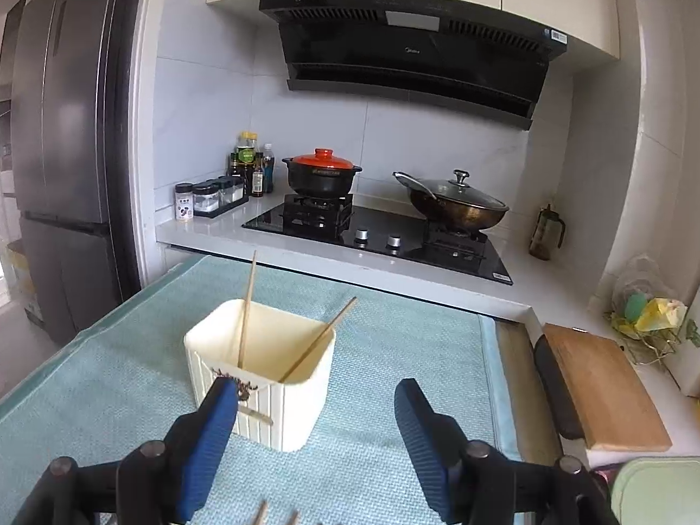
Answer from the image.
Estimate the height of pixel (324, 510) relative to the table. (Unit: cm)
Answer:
roughly 0.0 cm
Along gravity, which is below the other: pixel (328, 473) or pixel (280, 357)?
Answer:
pixel (328, 473)
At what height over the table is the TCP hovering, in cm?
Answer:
roughly 27.8 cm
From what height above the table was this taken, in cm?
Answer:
roughly 37.3 cm
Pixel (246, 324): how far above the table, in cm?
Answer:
roughly 9.8 cm
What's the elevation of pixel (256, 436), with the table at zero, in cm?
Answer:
roughly 1.8 cm
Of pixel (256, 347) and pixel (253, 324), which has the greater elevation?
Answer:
pixel (253, 324)
